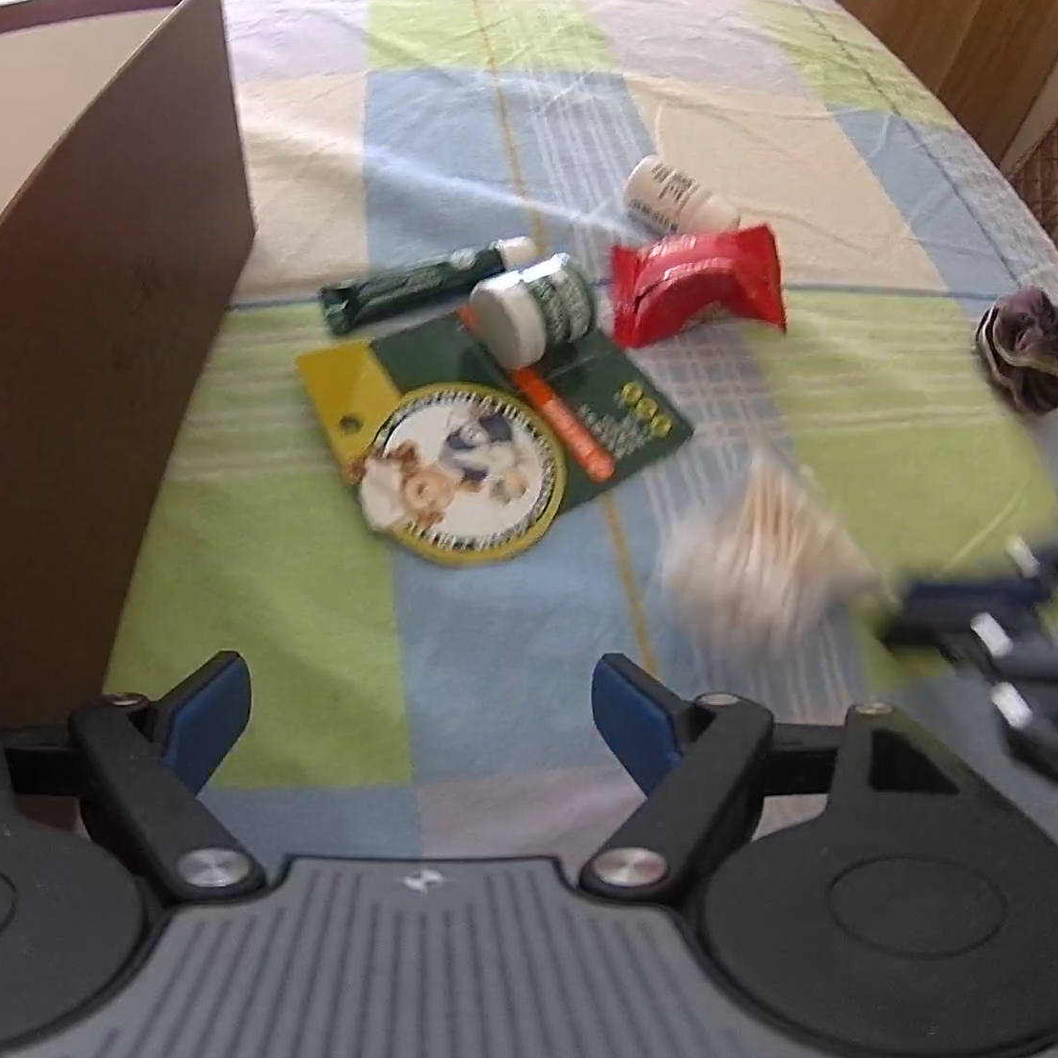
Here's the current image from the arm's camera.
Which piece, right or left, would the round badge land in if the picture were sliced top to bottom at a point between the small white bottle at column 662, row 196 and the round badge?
left
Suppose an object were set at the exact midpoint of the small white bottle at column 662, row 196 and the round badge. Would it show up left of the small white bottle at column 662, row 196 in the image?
yes
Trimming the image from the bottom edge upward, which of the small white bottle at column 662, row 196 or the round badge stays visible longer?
the small white bottle
